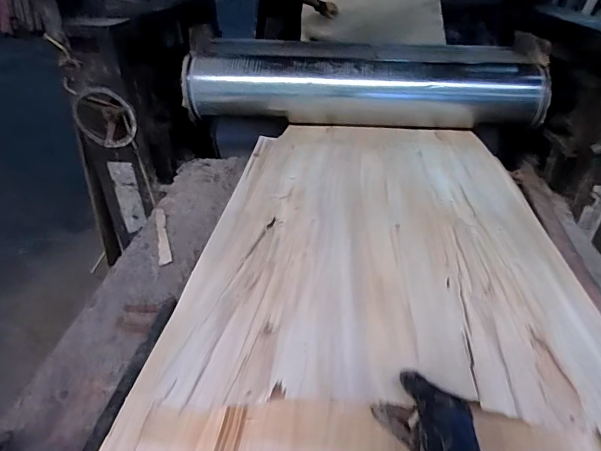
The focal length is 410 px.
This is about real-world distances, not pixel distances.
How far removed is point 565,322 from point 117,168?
120.4 cm

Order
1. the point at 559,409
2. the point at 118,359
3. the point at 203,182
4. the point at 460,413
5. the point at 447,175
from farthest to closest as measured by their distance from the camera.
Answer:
the point at 203,182 → the point at 447,175 → the point at 118,359 → the point at 559,409 → the point at 460,413

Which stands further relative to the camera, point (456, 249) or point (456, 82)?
point (456, 82)

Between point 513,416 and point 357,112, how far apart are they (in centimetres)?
102.0

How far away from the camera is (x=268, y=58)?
4.039 ft

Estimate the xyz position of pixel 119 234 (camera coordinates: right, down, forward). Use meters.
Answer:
(-0.577, 0.030, 1.367)

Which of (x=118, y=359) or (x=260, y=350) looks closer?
(x=260, y=350)

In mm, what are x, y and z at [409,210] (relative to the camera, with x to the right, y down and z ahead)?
(221, -31, 804)

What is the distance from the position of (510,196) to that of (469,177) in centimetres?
10.4

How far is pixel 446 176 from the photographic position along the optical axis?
3.071ft

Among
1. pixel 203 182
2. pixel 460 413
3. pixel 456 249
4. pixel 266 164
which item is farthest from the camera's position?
pixel 203 182

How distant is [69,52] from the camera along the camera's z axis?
106.5 cm

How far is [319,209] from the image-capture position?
32.24 inches

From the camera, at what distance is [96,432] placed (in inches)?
24.83

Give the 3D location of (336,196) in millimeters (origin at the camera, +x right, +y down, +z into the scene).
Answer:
(79, -62, 869)

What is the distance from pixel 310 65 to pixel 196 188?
50.4 centimetres

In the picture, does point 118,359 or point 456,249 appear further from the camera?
point 118,359

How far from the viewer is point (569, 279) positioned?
2.169 ft

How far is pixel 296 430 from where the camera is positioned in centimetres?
48.0

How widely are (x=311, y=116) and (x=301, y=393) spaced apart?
1007 millimetres

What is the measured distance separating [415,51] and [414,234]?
792 millimetres

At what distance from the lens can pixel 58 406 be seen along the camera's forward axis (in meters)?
0.70

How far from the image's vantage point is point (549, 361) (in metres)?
0.50
